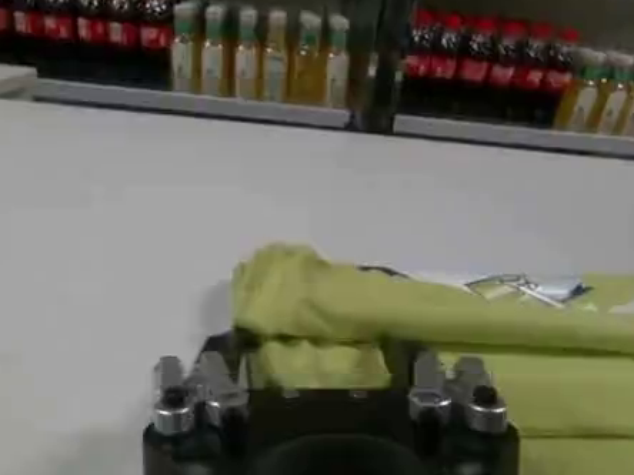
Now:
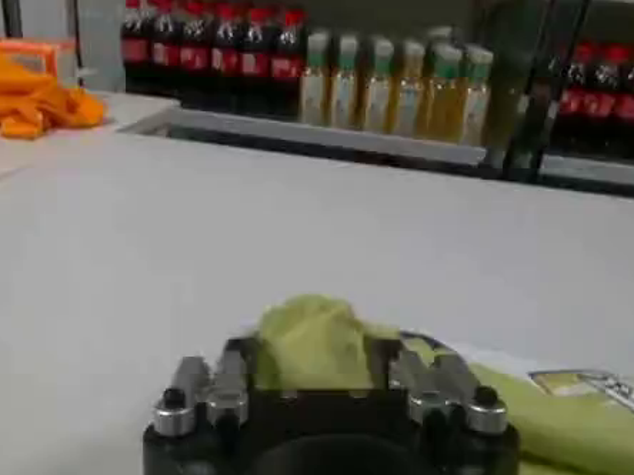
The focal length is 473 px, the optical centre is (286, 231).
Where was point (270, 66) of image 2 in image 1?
[138, 35]
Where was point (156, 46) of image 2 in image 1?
[16, 14]
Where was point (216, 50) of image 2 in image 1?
[81, 19]
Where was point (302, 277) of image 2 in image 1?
[81, 200]
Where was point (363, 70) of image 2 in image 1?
[232, 38]
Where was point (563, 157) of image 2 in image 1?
[413, 117]
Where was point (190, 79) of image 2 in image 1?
[56, 48]
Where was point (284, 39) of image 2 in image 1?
[150, 7]
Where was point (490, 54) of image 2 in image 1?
[347, 22]
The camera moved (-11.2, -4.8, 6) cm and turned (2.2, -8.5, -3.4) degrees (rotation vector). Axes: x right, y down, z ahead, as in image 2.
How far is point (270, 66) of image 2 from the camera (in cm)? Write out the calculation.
Same point in image 1: (138, 35)
Lens distortion: small
Without the rotation = (138, 35) rotated by (-2.2, 8.5, 3.4) degrees = (224, 56)
Parallax in x = 224 - 270 = -46 px
Pixels from centre = 224 - 286 = -62 px
Depth = (focal length * move right - pixels from centre * move ahead) / parallax = (473 * (-11.2) - (-62) * 6) / (-46) = (-5297.6 - (-372)) / (-46) = -4925.6 / (-46) = 107.1 cm
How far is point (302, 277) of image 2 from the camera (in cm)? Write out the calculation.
Same point in image 1: (81, 200)
Lens distortion: small
Without the rotation = (81, 200) rotated by (-2.2, 8.5, 3.4) degrees = (162, 210)
Parallax in x = 162 - 302 = -140 px
Pixels from centre = 162 - 286 = -124 px
Depth = (focal length * move right - pixels from centre * move ahead) / parallax = (473 * (-11.2) - (-124) * 6) / (-140) = (-5297.6 - (-744)) / (-140) = -4553.6 / (-140) = 32.5 cm
